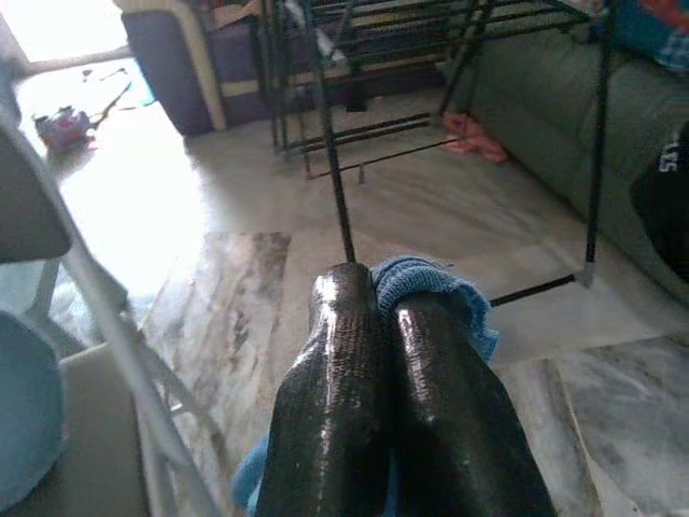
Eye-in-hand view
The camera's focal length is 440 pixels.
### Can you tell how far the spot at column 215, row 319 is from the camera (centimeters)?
95.5 cm

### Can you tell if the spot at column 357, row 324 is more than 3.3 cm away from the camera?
yep

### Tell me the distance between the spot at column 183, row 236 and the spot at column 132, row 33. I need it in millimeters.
584 mm

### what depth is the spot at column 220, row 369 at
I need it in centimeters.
87.1 cm

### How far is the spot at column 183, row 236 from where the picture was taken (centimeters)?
113.7 cm

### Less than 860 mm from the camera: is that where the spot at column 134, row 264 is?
nope

